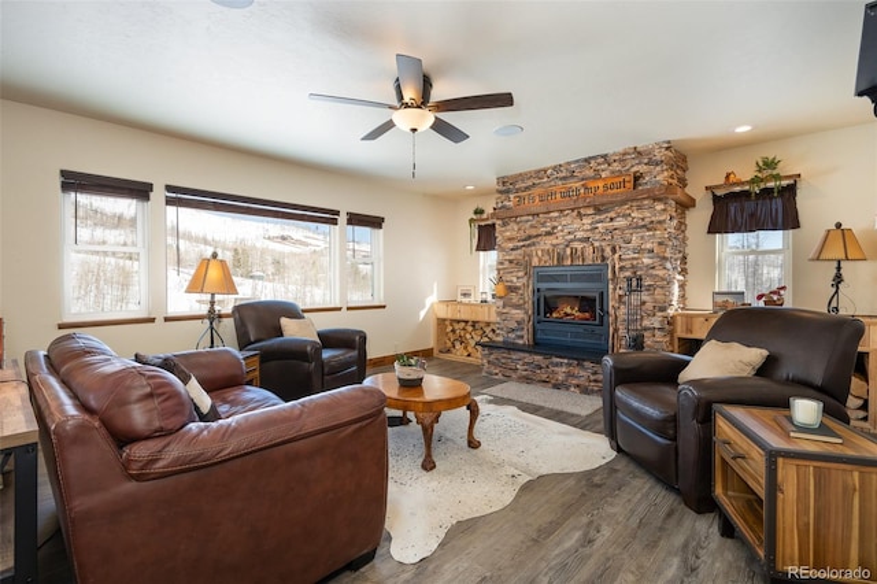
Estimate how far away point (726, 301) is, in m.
4.125
